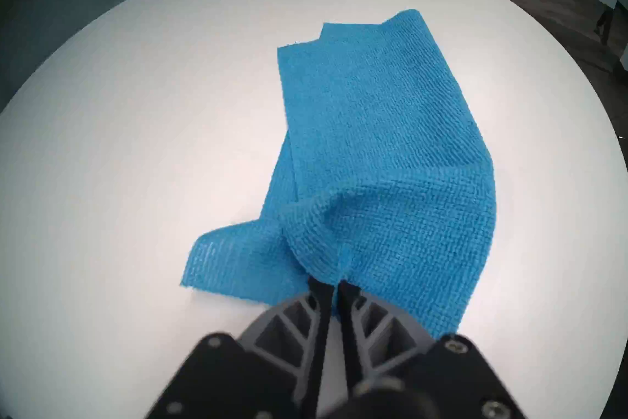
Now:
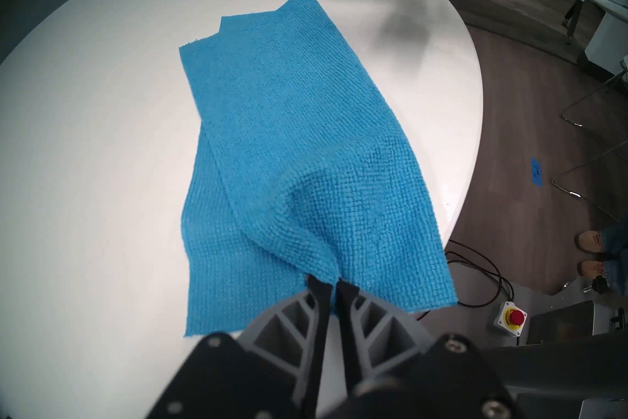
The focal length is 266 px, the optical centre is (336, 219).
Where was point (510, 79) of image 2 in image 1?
hidden
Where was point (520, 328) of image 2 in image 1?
hidden
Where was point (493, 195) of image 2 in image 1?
hidden
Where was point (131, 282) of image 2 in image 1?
hidden
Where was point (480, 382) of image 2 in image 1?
on the gripper
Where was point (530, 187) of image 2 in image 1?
hidden
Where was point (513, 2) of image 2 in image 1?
[546, 10]
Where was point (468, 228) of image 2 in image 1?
hidden
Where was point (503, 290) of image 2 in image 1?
hidden
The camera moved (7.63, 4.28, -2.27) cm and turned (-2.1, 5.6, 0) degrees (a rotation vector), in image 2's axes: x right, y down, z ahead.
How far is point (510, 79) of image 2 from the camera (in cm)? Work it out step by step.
Same point in image 1: hidden, so can't triangulate
Depth by eye ≈ 137.8 cm
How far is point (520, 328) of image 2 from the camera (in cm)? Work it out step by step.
Same point in image 1: hidden, so can't triangulate
Depth by eye ≈ 64.8 cm
